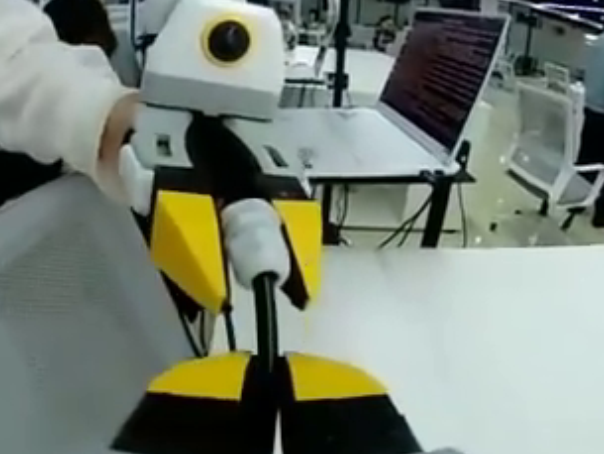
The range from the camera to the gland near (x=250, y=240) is 13.6 cm.
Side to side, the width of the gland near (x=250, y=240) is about 2.0 cm.
